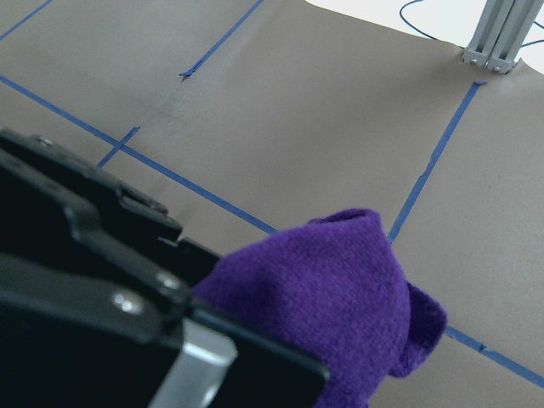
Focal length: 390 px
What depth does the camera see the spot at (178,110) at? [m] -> ~0.603 m
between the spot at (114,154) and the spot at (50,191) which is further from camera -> The spot at (114,154)
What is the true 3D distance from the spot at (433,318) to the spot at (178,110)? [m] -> ~0.536 m
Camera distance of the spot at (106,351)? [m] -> ~0.068 m
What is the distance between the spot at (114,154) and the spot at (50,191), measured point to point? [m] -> ~0.526 m
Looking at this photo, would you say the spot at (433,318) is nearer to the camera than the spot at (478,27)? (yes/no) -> Yes
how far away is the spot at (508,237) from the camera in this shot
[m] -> ~0.447 m
